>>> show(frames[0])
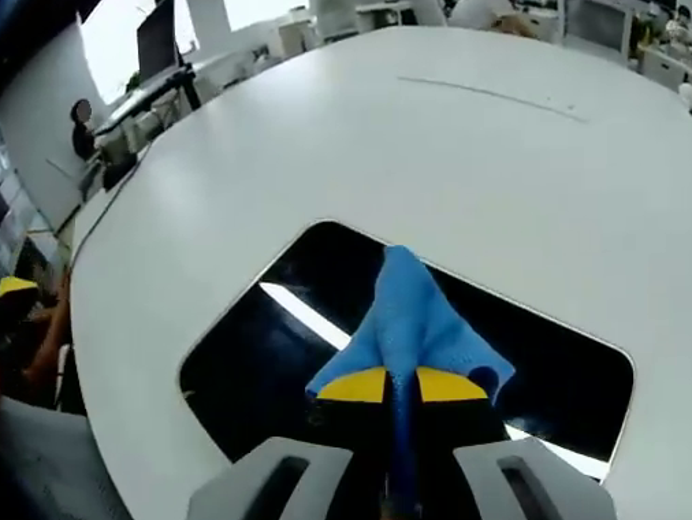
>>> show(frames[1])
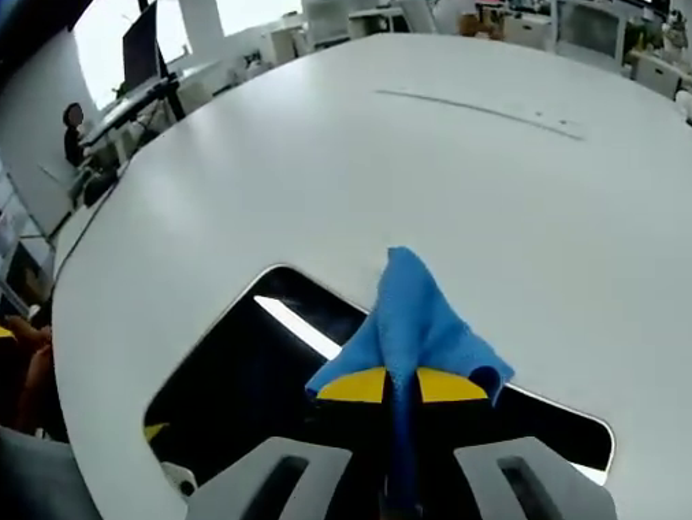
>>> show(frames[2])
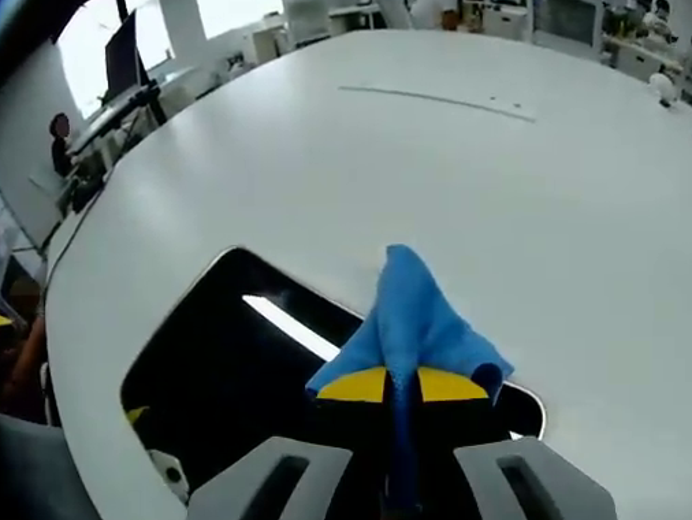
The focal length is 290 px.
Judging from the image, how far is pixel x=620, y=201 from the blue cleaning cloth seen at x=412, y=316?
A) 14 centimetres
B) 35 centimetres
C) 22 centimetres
C)
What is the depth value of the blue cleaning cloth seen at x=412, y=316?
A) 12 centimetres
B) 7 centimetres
A)
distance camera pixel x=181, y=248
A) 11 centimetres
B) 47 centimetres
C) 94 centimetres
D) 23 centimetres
D)
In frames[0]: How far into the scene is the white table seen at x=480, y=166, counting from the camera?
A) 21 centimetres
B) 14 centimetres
A)
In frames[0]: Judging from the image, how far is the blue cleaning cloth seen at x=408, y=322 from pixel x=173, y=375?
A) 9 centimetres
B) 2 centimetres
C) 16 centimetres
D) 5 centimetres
C)
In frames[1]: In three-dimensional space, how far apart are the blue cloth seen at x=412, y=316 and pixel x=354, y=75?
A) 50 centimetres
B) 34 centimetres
A)
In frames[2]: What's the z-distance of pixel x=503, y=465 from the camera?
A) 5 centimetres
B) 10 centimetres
A)
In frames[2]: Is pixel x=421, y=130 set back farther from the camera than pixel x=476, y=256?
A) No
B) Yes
B)
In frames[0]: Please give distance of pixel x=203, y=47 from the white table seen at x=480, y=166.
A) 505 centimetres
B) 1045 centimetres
A)
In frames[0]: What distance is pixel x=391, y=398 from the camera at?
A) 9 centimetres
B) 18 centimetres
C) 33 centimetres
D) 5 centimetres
A)
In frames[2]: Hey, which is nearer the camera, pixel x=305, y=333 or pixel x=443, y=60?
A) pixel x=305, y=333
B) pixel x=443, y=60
A)
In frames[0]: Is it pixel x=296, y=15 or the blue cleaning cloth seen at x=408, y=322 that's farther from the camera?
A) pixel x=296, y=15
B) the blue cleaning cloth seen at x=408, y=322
A)
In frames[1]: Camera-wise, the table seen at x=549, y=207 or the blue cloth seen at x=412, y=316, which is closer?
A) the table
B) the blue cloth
B)
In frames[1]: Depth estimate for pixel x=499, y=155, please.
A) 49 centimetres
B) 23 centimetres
B)
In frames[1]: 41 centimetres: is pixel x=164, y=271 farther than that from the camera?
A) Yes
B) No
B)
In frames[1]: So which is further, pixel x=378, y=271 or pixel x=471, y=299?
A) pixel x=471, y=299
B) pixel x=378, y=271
B)
